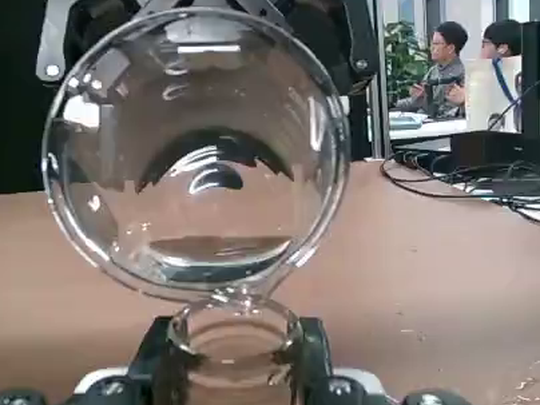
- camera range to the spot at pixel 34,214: 1093mm
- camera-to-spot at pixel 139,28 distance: 160mm
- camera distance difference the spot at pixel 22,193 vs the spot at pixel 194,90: 1210mm
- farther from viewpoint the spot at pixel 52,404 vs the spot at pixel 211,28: the spot at pixel 52,404
